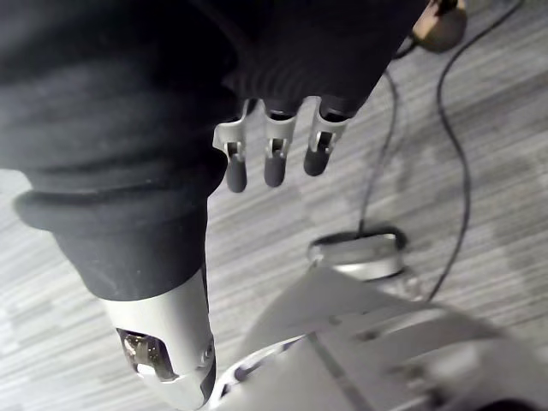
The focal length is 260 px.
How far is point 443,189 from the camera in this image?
57.5 cm

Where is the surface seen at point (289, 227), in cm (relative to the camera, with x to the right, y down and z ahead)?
(5.8, 3.5, 64.4)

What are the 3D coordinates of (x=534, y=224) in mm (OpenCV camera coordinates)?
(565, 26, 530)

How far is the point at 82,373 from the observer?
0.727m

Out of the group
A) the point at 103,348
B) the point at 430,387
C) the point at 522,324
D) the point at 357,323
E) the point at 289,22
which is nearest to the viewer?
the point at 289,22

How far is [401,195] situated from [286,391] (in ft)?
1.939

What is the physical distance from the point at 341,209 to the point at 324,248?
4.14 inches

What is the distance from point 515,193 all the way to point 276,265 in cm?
54.7

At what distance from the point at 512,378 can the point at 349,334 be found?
0.192 feet

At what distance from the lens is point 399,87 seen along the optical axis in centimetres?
60.1

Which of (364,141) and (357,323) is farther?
(364,141)

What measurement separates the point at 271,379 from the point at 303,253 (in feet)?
1.765

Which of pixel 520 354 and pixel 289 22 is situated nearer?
pixel 289 22

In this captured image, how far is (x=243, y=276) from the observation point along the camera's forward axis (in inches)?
26.51

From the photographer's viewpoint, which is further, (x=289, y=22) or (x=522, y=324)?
(x=522, y=324)

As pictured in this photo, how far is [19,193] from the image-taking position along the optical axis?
2.702 feet

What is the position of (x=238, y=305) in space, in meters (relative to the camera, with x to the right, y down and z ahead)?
(-0.075, 0.243, 0.675)

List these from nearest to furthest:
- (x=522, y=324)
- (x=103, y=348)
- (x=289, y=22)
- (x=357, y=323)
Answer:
(x=289, y=22), (x=357, y=323), (x=522, y=324), (x=103, y=348)

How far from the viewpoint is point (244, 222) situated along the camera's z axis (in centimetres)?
67.4

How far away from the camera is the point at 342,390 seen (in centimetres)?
9.3

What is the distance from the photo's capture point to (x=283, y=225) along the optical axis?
64.8 cm

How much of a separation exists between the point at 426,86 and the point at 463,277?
1.435 feet

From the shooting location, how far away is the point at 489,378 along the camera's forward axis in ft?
0.291
